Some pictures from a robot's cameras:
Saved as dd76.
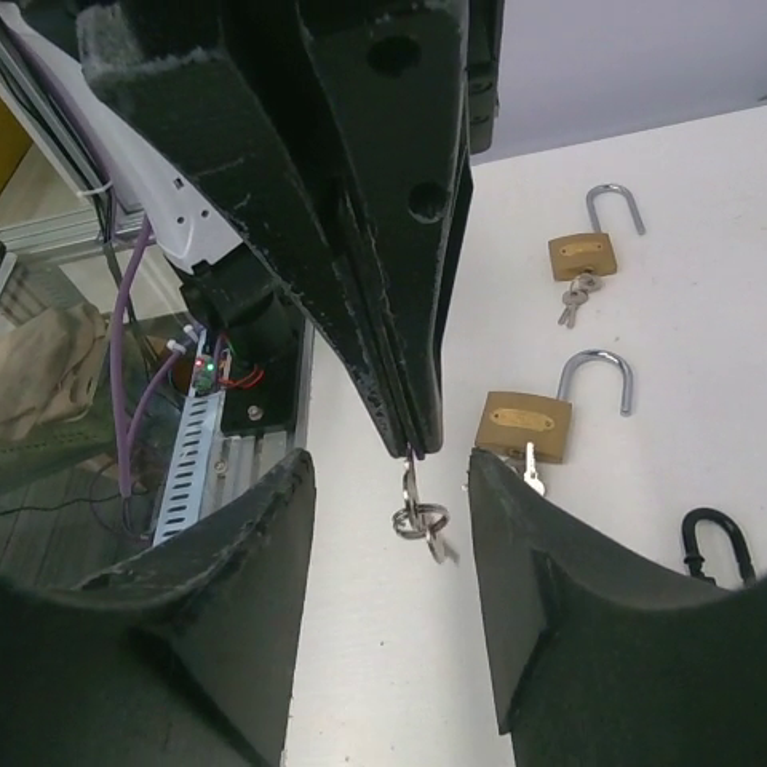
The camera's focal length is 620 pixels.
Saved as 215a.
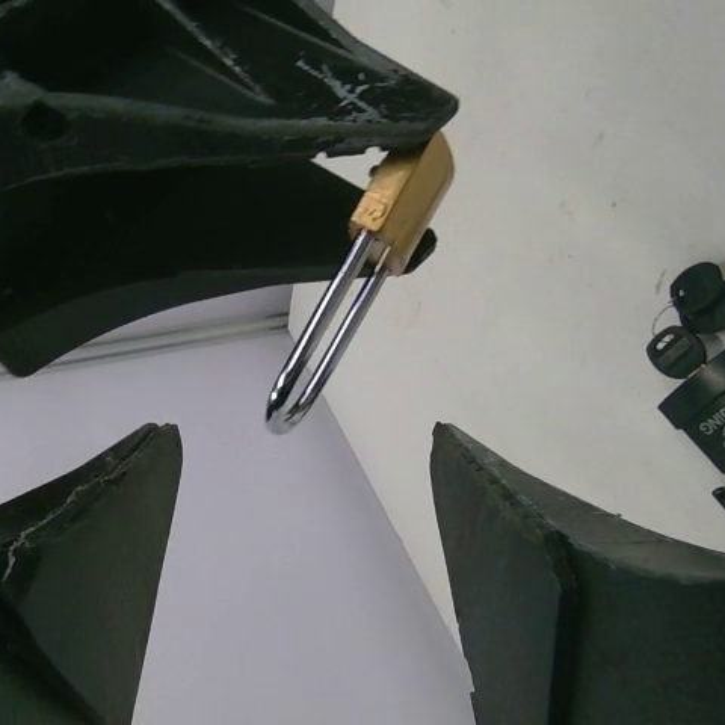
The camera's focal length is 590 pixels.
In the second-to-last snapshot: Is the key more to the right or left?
right

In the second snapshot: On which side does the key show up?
right

